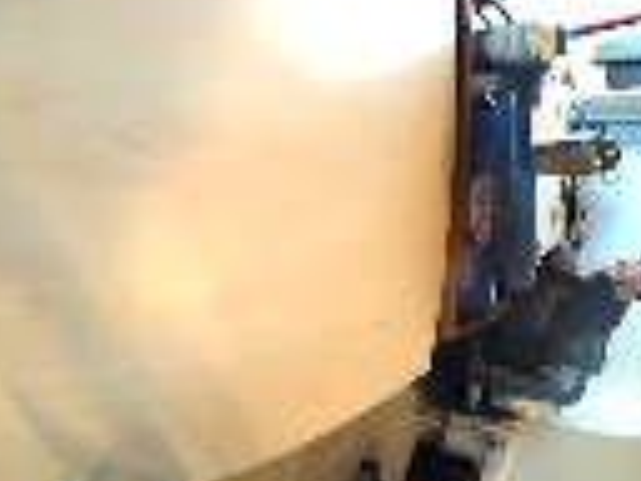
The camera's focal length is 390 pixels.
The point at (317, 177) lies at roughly 0.332 meters from the camera.
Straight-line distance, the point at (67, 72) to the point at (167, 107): 0.065 meters.
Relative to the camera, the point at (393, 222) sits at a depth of 0.427 meters.
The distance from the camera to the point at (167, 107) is 0.216 meters.
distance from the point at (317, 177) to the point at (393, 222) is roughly 0.128 meters
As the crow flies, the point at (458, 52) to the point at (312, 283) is 0.411 meters.
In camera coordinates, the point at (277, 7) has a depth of 0.261 meters.
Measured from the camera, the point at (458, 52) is 0.518 meters away.
